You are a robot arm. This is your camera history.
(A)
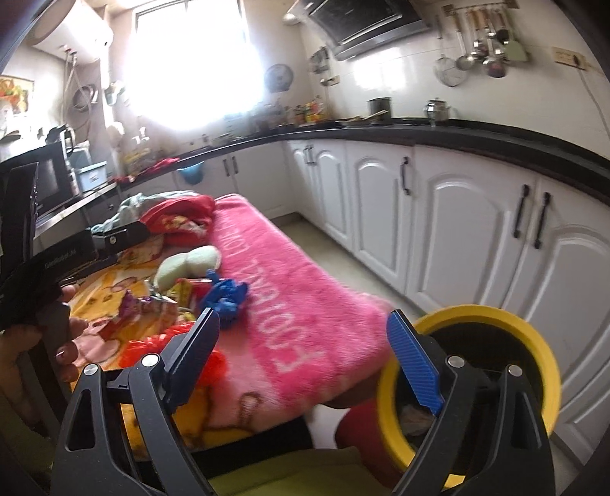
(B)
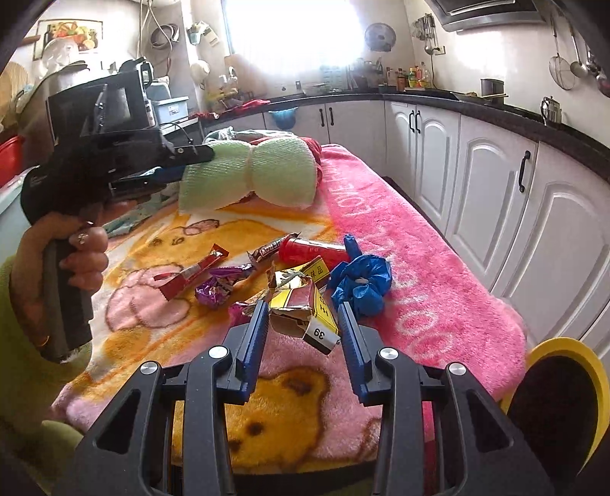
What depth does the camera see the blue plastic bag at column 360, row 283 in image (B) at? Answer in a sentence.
Seen from the camera, the blue plastic bag at column 360, row 283 in image (B) lies at a depth of 22.3 cm.
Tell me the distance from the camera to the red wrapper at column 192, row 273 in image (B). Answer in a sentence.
Relative to the camera, the red wrapper at column 192, row 273 in image (B) sits at a depth of 28.4 cm.
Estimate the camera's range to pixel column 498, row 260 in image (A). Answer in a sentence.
The camera sees pixel column 498, row 260 in image (A) at a depth of 44.4 cm.
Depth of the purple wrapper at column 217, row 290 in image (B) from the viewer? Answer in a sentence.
The camera sees the purple wrapper at column 217, row 290 in image (B) at a depth of 25.4 cm.
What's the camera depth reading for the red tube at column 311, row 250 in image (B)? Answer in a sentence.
The camera depth at the red tube at column 311, row 250 in image (B) is 27.5 cm.
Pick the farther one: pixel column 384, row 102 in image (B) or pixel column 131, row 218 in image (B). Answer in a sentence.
Given pixel column 384, row 102 in image (B) and pixel column 131, row 218 in image (B), the farther one from the lens is pixel column 384, row 102 in image (B).
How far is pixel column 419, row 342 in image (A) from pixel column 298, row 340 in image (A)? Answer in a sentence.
distance from pixel column 419, row 342 in image (A) to pixel column 298, row 340 in image (A) is roughly 18.9 cm
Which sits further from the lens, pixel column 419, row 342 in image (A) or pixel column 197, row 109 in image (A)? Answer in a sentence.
Between pixel column 197, row 109 in image (A) and pixel column 419, row 342 in image (A), the greater distance from the camera belongs to pixel column 197, row 109 in image (A).
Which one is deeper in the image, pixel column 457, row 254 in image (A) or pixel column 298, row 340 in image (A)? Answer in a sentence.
Of the two, pixel column 298, row 340 in image (A) and pixel column 457, row 254 in image (A), the farther is pixel column 457, row 254 in image (A).
